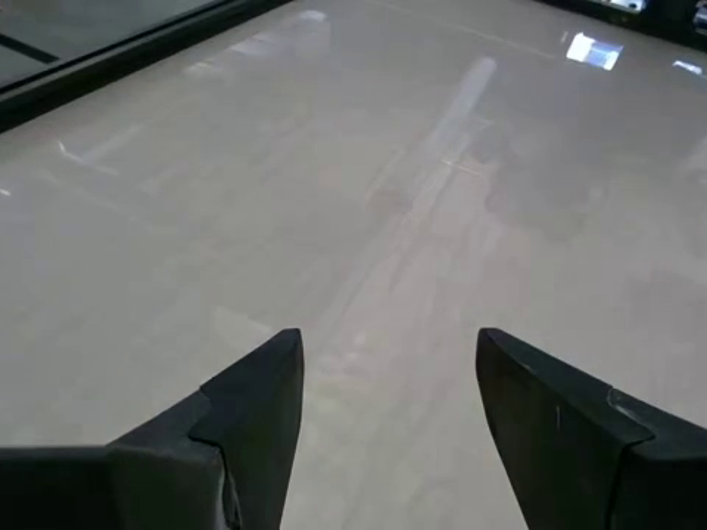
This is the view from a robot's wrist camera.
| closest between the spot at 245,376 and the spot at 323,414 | The spot at 245,376 |
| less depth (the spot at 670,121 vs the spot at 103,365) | The spot at 103,365 |
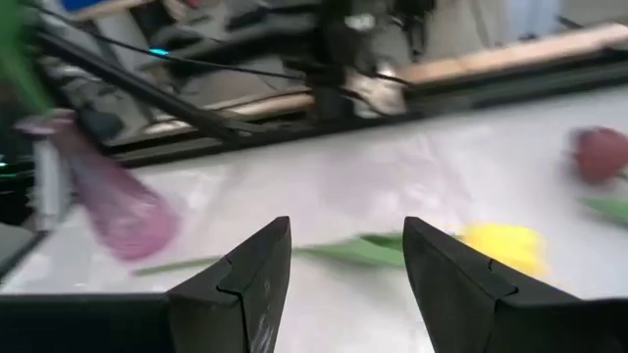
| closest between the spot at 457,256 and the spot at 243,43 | The spot at 457,256 |
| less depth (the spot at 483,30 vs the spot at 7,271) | The spot at 7,271 |
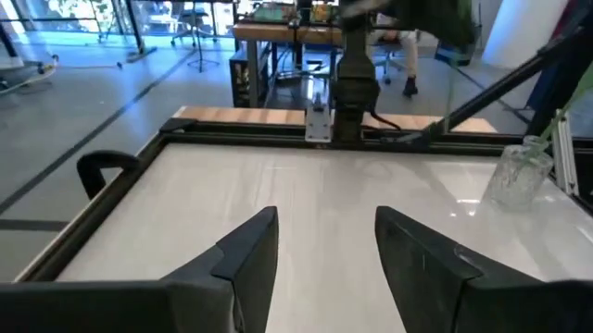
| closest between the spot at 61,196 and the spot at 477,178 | The spot at 477,178 |
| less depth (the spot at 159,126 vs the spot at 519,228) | The spot at 519,228 |
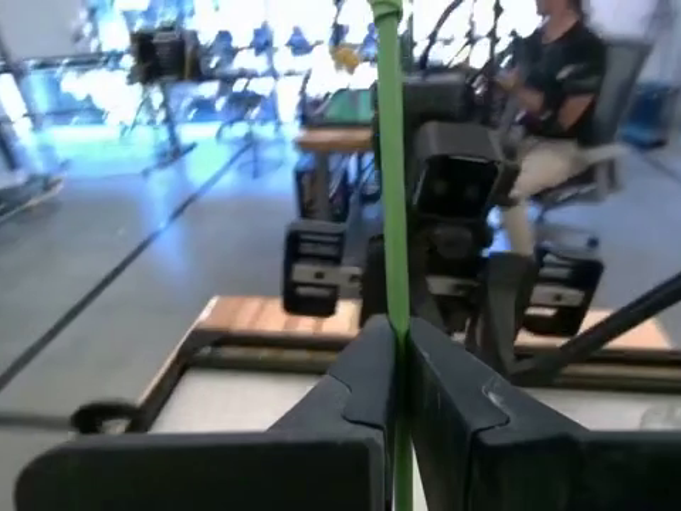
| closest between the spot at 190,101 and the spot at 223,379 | The spot at 223,379 |
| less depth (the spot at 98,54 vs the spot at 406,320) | The spot at 406,320 |
